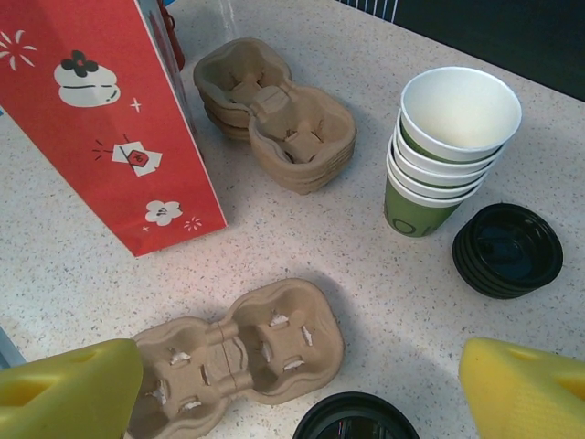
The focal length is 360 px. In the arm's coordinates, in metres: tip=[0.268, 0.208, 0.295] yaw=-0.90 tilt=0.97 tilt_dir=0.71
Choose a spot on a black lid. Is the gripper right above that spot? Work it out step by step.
Black lid: at (350, 415)
Where the gripper would land: (314, 405)
Gap right in the picture: about 0.025 m
Gap up in the picture: about -0.011 m
Picture right, in the arm's axes = (cos(yaw), sin(yaw)) = (cos(-0.90), sin(-0.90)) = (0.622, -0.783)
Picture up, in the arm's axes = (-sin(yaw), cos(yaw)) = (0.783, 0.622)
Move = gap right * picture right + gap up * picture up = 0.025 * (0.622, -0.783) + (-0.011) * (0.783, 0.622) = (0.007, -0.026) m
Target = tip + move = (0.268, 0.208) + (0.007, -0.026) = (0.275, 0.182) m
Length of the move = sqrt(0.007^2 + (-0.026)^2) = 0.027 m
Lined up (within 0.02 m)? 0.027 >= 0.02, so no
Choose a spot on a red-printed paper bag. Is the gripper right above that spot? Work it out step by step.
Red-printed paper bag: at (92, 87)
Where the gripper would land: (314, 405)
Gap right in the picture: about -0.139 m
Gap up in the picture: about 0.182 m
Picture right, in the arm's axes = (cos(yaw), sin(yaw)) = (cos(-0.90), sin(-0.90)) = (0.622, -0.783)
Picture up, in the arm's axes = (-sin(yaw), cos(yaw)) = (0.783, 0.622)
Move = gap right * picture right + gap up * picture up = -0.139 * (0.622, -0.783) + 0.182 * (0.783, 0.622) = (0.056, 0.222) m
Target = tip + move = (0.268, 0.208) + (0.056, 0.222) = (0.324, 0.430) m
Length of the move = sqrt(0.056^2 + 0.222^2) = 0.229 m
Lined up (within 0.02 m)? 0.229 >= 0.02, so no
